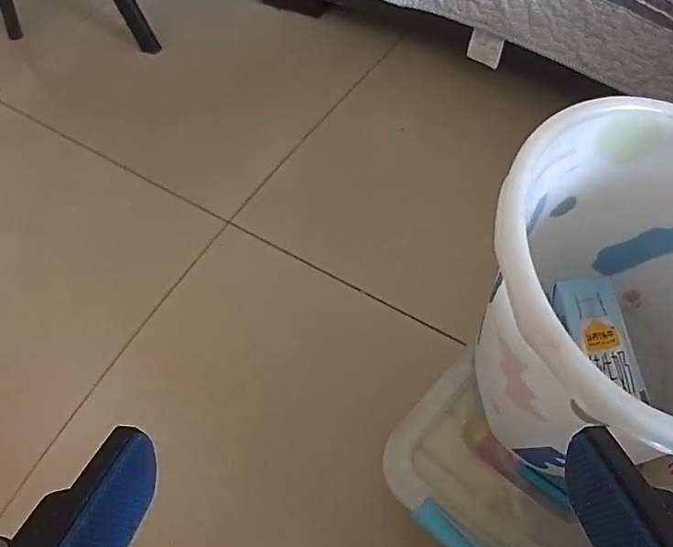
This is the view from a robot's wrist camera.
Which one's nearer, point (284, 375) or point (611, 99)?
=> Point (611, 99) is in front.
Which one's nearer, point (77, 148) or point (398, 298)?
=> Point (398, 298) is in front.
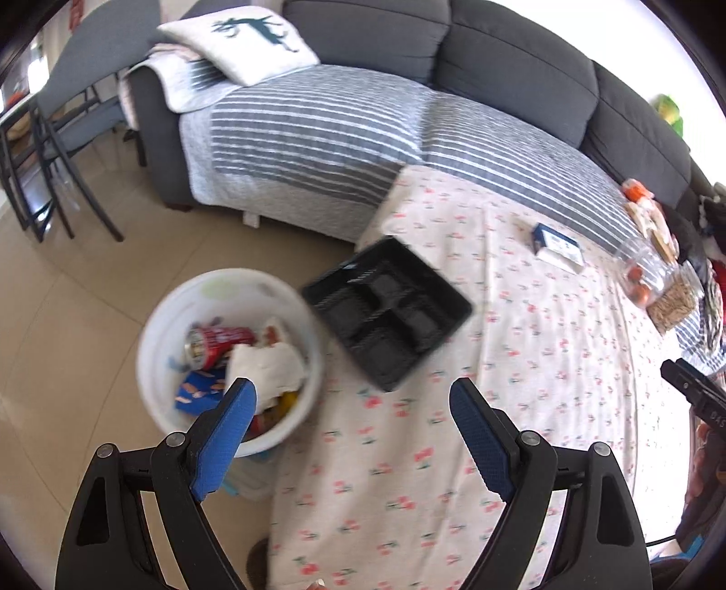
Which one's nearer, point (224, 304) or point (355, 202)?
=> Point (224, 304) is in front.
Which one's nearer, point (370, 323) or point (574, 191)?
=> Point (370, 323) is in front.
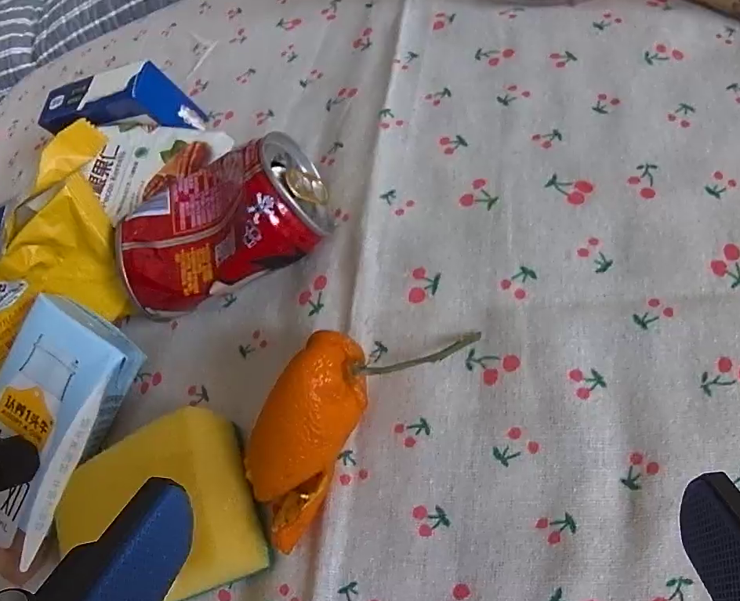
Which one's nearer, point (440, 30) or point (542, 157)?
=> Point (542, 157) is in front.
Which one's nearer, point (173, 197) or point (445, 296)?
=> Point (445, 296) is in front.
